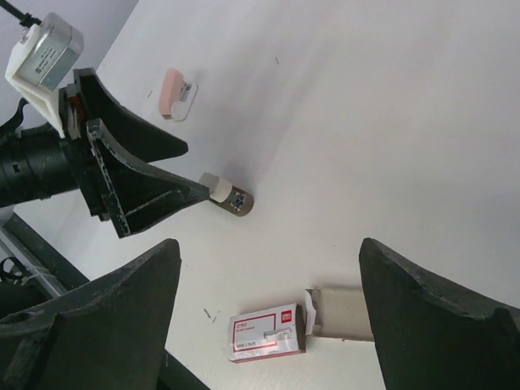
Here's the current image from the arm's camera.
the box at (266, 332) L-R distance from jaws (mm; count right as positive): -4
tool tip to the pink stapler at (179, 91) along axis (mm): 347
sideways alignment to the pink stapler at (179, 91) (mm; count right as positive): -123
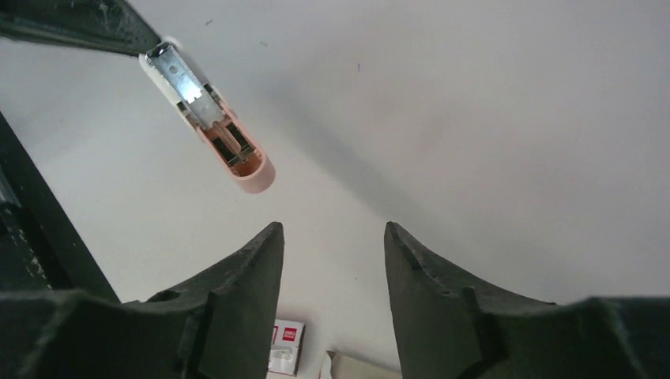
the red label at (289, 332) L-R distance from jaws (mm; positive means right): -36
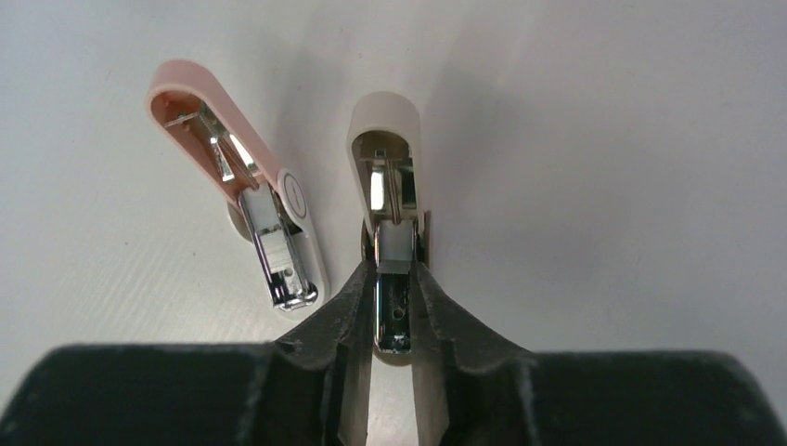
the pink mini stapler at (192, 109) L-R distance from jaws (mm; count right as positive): -67
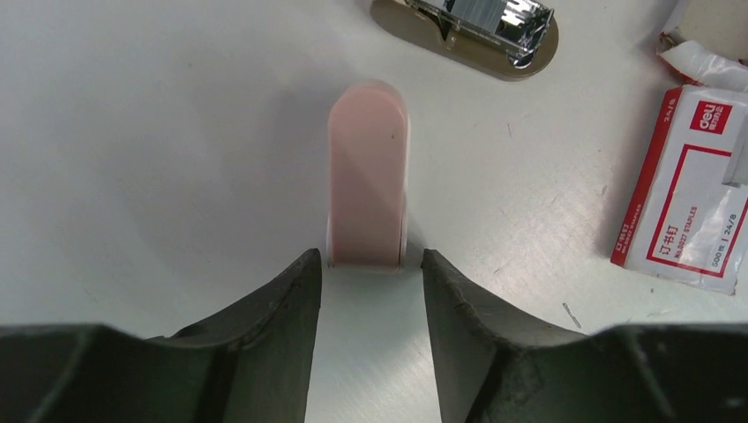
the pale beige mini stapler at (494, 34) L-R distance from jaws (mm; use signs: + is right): +41
